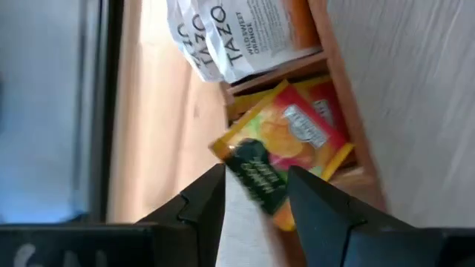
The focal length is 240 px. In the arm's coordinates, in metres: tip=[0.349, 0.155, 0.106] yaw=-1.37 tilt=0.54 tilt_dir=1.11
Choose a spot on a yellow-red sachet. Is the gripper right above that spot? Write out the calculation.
Yellow-red sachet: at (297, 129)
Where the gripper would land: (279, 168)
Gap right in the picture ≈ 0.009 m
Gap up in the picture ≈ 0.022 m
Picture right, in the arm's axes = (cos(yaw), sin(yaw)) = (cos(-1.37), sin(-1.37)) = (0.199, -0.980)
Picture up, in the arm's axes = (-sin(yaw), cos(yaw)) = (0.980, 0.199)
Move = gap right * picture right + gap up * picture up = 0.009 * (0.199, -0.980) + 0.022 * (0.980, 0.199) = (0.023, -0.004) m
Target = tip + move = (0.349, 0.155) + (0.023, -0.004) = (0.372, 0.151) m
Distance to move = sqrt(0.023^2 + (-0.004)^2) = 0.023 m
Lined up (within 0.02 m)? 0.023 >= 0.02, so no
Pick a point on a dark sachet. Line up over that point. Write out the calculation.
Dark sachet: at (256, 176)
Where the gripper would land: (279, 168)
Gap right in the picture ≈ -0.011 m
Gap up in the picture ≈ -0.005 m
Picture right, in the arm's axes = (cos(yaw), sin(yaw)) = (cos(-1.37), sin(-1.37)) = (0.199, -0.980)
Picture up, in the arm's axes = (-sin(yaw), cos(yaw)) = (0.980, 0.199)
Move = gap right * picture right + gap up * picture up = -0.011 * (0.199, -0.980) + (-0.005) * (0.980, 0.199) = (-0.007, 0.010) m
Target = tip + move = (0.349, 0.155) + (-0.007, 0.010) = (0.342, 0.165) m
Distance to move = sqrt((-0.007)^2 + 0.010^2) = 0.012 m
Lined up before moving (within 0.02 m)? 0.012 < 0.02, so yes
